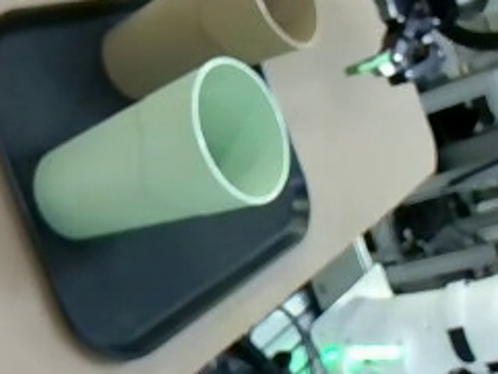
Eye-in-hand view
When the tray at <129, 290> is moved to the cup, is the motion up or down in the image?
up
Would a 6 inches gap between the fingers be wide enough for the cup? True or false?
true
Tell me: right or left, which way does the cup have to move to be centred across the width of the photo?
right
